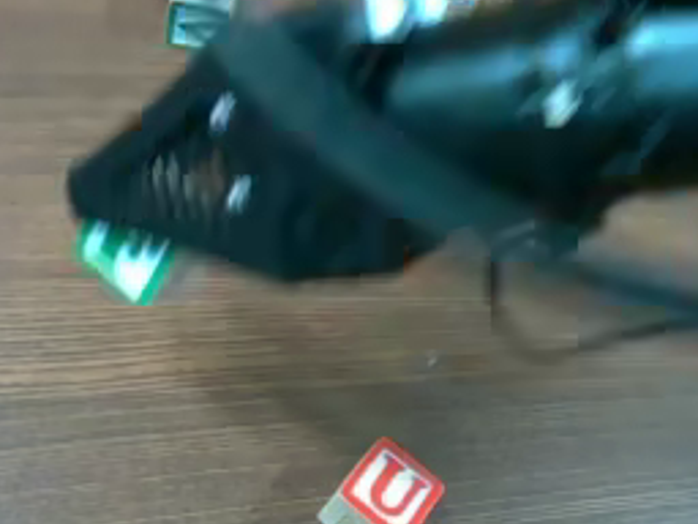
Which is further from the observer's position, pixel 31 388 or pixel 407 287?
pixel 407 287

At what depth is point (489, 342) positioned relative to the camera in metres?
0.391

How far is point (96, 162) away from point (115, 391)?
113 mm

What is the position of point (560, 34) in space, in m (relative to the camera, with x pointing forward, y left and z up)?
(0.196, -0.048, 0.051)

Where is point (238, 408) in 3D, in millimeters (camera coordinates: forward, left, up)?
(343, 42, -56)

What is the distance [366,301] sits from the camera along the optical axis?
0.385 meters

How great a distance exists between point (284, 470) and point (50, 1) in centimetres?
25.0

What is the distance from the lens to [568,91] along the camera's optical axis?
0.638 feet

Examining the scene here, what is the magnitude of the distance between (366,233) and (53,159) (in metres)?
0.219

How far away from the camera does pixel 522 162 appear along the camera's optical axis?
20.5 cm

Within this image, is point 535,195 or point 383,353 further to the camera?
point 383,353

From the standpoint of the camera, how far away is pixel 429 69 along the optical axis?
207 millimetres

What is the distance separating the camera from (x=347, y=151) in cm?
20.2

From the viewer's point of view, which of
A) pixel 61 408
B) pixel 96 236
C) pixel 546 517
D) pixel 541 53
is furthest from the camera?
pixel 546 517

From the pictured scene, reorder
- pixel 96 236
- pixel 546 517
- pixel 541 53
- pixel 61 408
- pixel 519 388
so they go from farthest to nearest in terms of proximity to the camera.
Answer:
pixel 519 388, pixel 546 517, pixel 61 408, pixel 96 236, pixel 541 53

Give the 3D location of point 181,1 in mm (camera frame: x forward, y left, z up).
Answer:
(433, 80, 125)

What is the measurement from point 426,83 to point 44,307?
199mm

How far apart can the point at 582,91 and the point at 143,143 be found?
11.5cm

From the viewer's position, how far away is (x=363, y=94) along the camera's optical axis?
0.208 meters

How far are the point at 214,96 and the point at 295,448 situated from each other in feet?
0.538

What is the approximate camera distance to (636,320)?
0.422m

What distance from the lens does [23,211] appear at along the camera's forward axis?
1.192 feet
